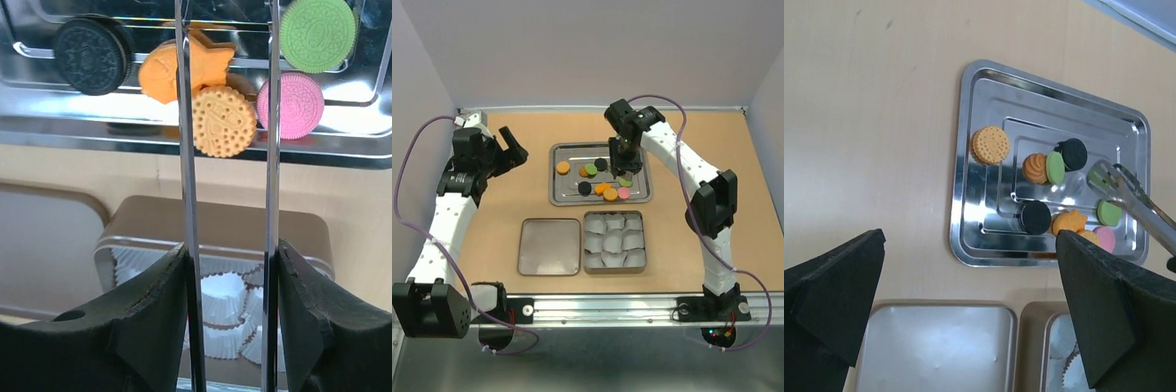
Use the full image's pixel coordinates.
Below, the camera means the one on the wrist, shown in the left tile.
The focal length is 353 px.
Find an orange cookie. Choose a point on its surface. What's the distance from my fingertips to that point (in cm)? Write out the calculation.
Where the fingertips would meet: pixel (233, 249), depth ≈ 14.9 cm
Orange cookie: pixel (224, 121), depth ≈ 22.7 cm
Forward = object depth − fingertip depth = 22.7 − 14.9 = 7.8 cm
Right of the fingertips ≈ -0.9 cm
Down from the fingertips ≈ -7.3 cm
Total distance = √(forward² + right² + down²) = √(7.8² + (-0.9)² + (-7.3)²) = 10.7 cm
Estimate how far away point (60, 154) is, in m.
0.278
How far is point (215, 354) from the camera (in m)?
0.375
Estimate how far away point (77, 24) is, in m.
0.212
